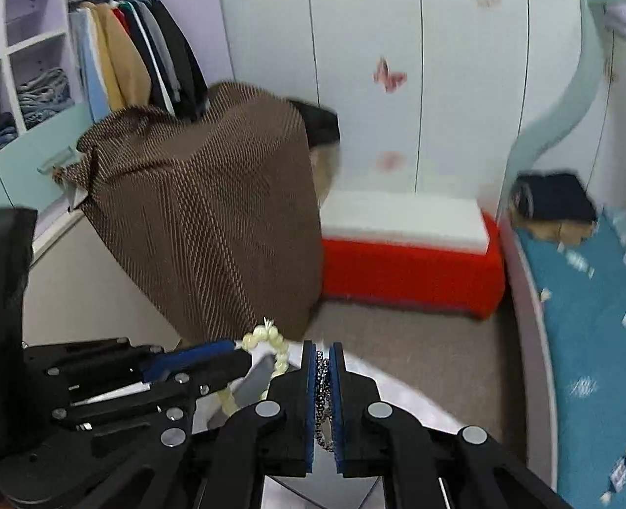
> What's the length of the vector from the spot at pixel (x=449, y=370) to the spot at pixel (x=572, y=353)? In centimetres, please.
My estimate is 52.3 centimetres.
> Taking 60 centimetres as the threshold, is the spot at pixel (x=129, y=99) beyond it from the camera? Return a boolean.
True
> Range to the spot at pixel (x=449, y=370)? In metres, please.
Roughly 0.982 metres.
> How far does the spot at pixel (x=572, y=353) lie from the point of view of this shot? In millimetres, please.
514 millimetres.
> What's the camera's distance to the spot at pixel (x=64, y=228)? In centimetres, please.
Around 63.8 centimetres.
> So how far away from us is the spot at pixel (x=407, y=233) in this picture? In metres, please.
It's about 1.015 metres away.
